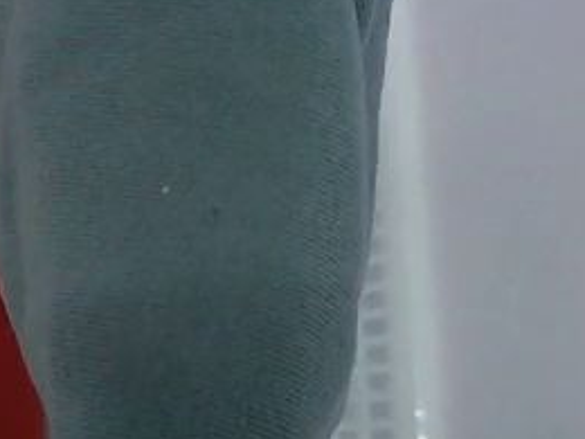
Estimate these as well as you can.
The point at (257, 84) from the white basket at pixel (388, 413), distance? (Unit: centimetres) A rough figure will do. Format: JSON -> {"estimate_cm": 24}
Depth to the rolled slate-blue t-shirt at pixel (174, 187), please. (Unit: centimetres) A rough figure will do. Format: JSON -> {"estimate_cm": 10}
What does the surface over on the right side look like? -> It is a plain, smooth, pale greyish-lavender surface.
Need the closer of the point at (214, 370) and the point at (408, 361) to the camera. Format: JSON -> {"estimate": "point at (214, 370)"}
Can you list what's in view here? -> There is a grey-green piece of fabric, a bit of something red, a white perforated plastic item and a plain pale surface.
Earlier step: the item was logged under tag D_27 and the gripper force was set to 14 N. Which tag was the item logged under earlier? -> The item was logged under tag D_27.
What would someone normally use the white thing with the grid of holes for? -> It looks like a plastic basket, which is normally used for holding or storing things.
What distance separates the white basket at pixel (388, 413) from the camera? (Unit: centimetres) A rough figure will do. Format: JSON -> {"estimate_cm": 32}
